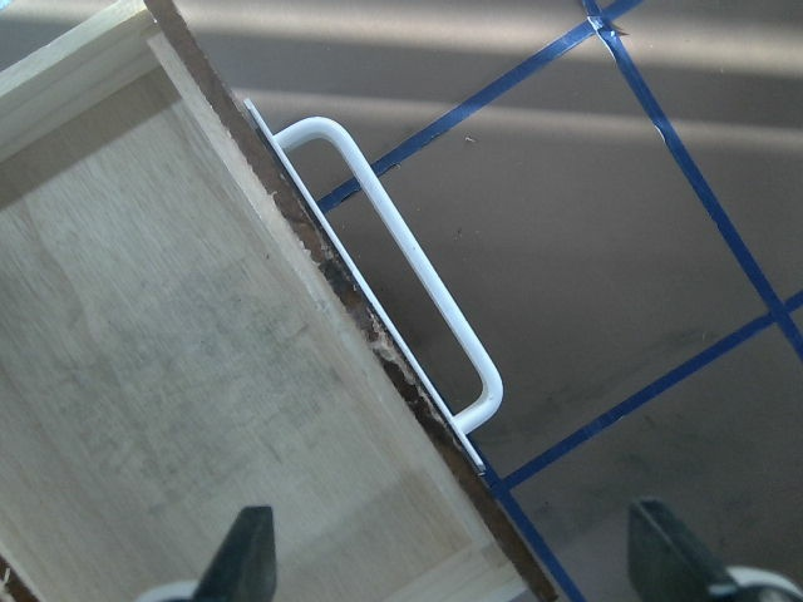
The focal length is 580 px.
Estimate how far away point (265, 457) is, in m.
0.307
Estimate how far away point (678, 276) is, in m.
0.410
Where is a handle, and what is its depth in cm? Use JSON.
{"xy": [316, 128], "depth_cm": 26.2}
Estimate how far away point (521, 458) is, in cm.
42.6
